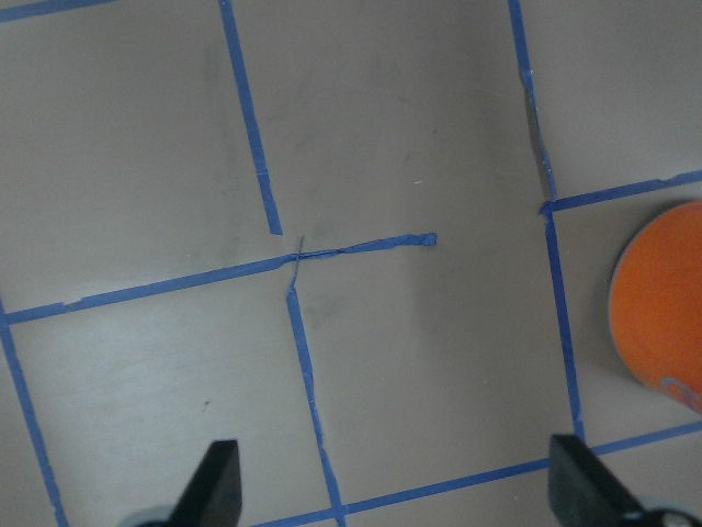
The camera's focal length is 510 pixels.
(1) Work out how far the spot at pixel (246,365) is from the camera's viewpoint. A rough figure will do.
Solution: roughly 45 cm
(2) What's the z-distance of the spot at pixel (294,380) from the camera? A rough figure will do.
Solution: roughly 46 cm
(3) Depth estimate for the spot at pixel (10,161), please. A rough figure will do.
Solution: roughly 41 cm
